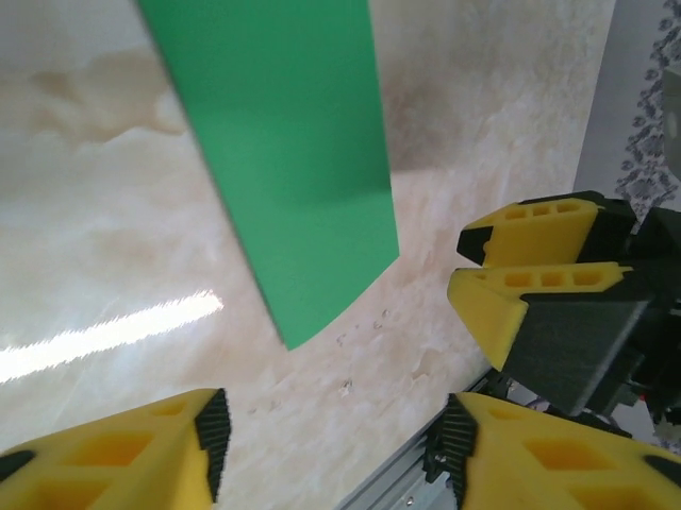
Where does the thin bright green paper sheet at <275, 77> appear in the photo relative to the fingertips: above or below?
above
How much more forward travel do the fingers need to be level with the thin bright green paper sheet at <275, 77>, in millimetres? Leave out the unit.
123
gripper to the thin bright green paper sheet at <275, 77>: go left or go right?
left
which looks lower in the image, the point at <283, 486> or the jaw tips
the point at <283, 486>
